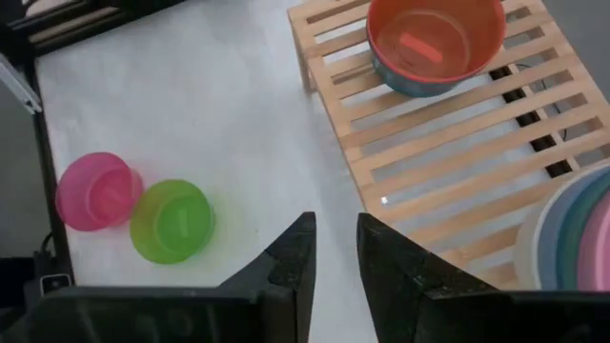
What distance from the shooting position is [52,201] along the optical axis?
0.502 m

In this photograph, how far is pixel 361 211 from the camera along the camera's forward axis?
0.465 metres

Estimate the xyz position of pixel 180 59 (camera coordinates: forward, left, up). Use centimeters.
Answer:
(54.6, 22.8, 20.2)

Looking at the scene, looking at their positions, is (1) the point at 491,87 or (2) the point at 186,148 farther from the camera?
(2) the point at 186,148

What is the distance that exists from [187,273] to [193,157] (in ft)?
0.594

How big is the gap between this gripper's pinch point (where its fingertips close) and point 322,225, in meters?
0.360

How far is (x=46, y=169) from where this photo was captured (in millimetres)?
517

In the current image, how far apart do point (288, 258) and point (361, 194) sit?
230 millimetres

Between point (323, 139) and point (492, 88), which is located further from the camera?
point (323, 139)

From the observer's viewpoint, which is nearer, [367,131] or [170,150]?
[367,131]

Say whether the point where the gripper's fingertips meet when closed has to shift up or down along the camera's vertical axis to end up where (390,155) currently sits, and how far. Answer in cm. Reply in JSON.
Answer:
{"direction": "up", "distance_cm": 3.6}

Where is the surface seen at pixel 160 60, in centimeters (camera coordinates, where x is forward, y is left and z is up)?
(55.0, 26.5, 20.2)

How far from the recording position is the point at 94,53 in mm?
568

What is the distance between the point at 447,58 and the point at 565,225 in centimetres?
17.7

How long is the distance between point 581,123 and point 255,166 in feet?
1.322

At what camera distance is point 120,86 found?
545mm

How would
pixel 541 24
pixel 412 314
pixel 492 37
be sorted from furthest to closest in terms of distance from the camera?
pixel 541 24 → pixel 492 37 → pixel 412 314

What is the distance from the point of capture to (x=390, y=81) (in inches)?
11.52

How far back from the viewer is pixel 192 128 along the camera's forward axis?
514 millimetres

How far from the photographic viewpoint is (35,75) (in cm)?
56.6

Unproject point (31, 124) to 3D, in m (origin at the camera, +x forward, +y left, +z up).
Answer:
(0.539, 0.488, 0.086)

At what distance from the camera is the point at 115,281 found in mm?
465

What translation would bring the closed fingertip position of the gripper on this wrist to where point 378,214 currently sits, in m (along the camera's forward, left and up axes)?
(0.180, -0.055, -0.020)

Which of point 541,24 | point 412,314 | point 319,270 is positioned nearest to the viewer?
point 412,314

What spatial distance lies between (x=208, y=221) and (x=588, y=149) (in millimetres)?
457

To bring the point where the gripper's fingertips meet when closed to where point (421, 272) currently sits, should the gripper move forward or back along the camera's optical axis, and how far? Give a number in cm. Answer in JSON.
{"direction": "back", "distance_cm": 4.5}

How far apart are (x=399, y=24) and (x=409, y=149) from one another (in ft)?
0.398
